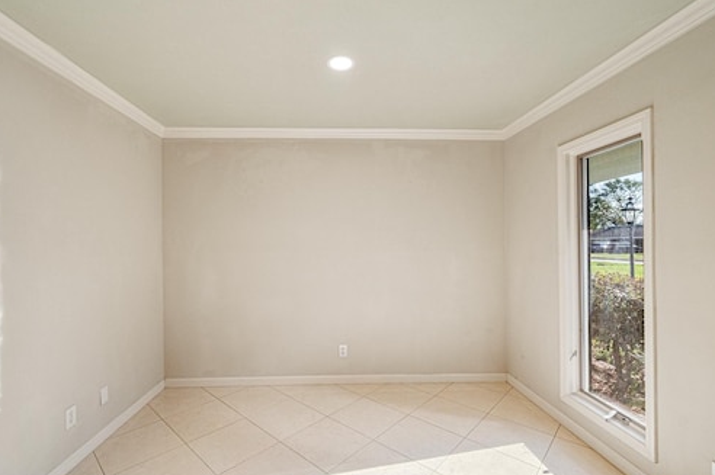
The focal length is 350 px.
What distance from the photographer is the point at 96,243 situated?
91.7 inches

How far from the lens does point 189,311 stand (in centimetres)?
328

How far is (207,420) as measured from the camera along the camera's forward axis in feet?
8.76

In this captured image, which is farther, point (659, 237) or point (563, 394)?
point (563, 394)

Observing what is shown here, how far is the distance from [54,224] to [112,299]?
0.76 metres

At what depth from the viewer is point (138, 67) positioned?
2134 mm

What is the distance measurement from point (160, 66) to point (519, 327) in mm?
3509

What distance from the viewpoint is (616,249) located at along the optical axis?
7.92 ft

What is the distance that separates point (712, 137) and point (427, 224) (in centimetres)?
206

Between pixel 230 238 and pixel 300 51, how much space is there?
195cm

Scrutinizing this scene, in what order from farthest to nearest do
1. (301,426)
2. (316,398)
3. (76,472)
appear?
(316,398)
(301,426)
(76,472)

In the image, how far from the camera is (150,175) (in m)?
3.07

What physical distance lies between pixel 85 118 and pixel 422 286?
3.03 metres

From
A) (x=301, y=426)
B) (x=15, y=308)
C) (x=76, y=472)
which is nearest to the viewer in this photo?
(x=15, y=308)

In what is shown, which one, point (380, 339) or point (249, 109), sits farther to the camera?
point (380, 339)

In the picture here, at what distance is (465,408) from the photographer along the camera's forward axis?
2953 mm

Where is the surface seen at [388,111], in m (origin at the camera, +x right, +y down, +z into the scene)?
(0.24, -1.04, 2.94)

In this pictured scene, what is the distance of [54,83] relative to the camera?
2.01 meters

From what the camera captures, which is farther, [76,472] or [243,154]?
[243,154]

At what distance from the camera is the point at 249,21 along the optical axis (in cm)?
170

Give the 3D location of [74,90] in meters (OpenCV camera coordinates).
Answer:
(-1.82, -0.94, 2.18)

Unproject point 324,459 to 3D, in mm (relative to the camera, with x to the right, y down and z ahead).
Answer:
(-221, 1449, 2220)

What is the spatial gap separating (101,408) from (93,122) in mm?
2004
